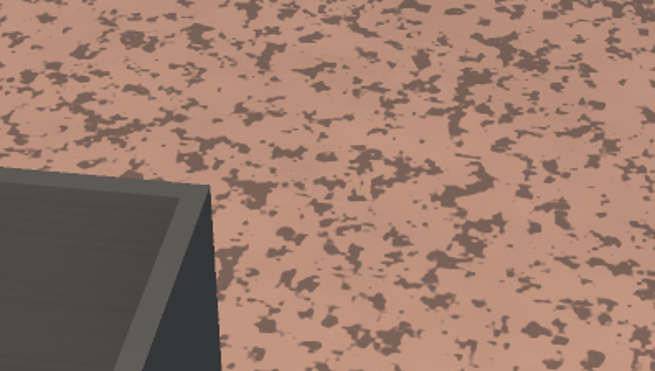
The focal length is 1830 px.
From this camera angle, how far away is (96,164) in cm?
75.0

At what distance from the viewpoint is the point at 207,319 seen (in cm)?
46.2

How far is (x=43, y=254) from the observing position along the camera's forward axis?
1.527 feet

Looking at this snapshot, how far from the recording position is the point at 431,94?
789mm

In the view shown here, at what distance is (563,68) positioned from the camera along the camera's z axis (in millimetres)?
804

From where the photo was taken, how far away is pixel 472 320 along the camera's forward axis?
26.30 inches

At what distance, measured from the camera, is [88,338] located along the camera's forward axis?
48.0 cm
